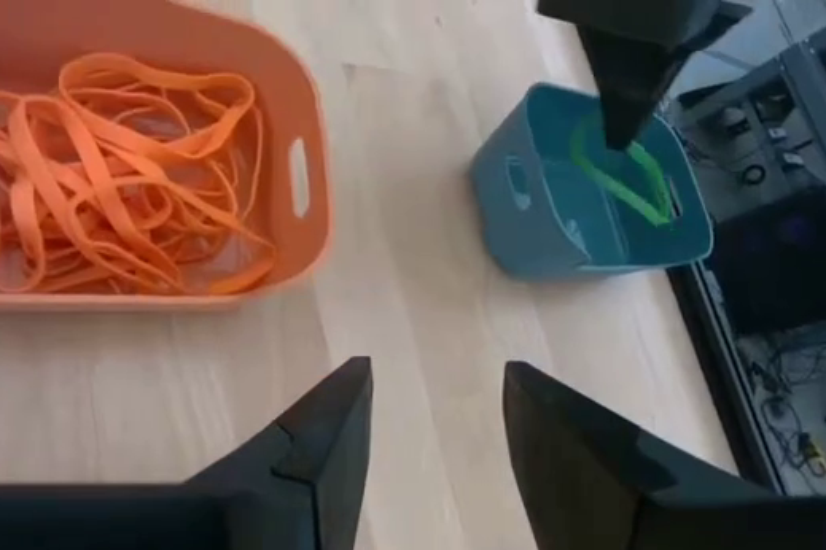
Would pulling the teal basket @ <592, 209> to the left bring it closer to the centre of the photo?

yes

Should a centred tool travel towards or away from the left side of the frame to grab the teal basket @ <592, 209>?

away from

